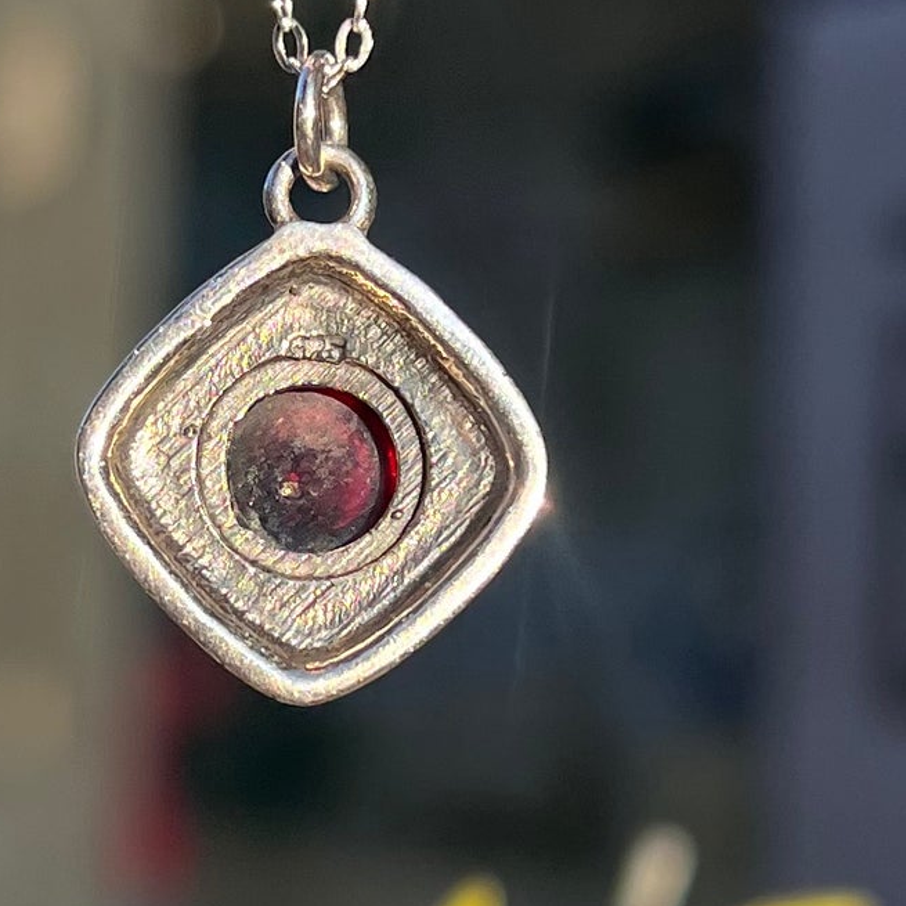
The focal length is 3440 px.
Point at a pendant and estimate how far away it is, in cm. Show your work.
Position in the image: (311, 446)
Edge pixels: (306, 703), (318, 56)
Size in the image = √((318 - 306)² + (703 - 56)²) = 647 px
Physical size ≈ 2.2 cm
Distance = focal length · physical size / size in the image = 3440 · 2.2 / 647 = 11.7 cm
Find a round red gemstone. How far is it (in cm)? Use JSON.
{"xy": [310, 469], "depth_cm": 11.8}
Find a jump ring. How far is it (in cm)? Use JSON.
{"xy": [320, 119], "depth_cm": 12.4}
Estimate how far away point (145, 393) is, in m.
0.12
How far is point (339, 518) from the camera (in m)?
0.12
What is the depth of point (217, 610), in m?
0.12
